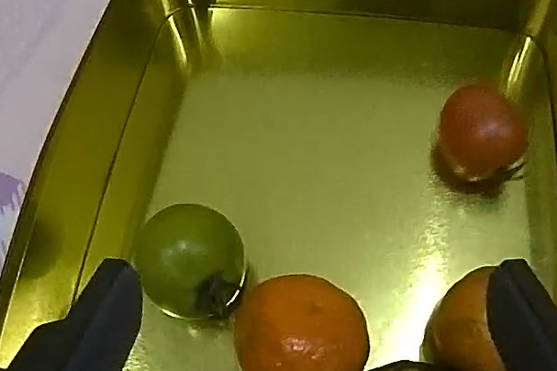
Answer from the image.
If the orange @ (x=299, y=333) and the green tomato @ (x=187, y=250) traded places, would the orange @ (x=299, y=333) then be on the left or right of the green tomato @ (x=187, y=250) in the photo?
left
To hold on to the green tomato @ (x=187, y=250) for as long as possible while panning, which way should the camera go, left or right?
left
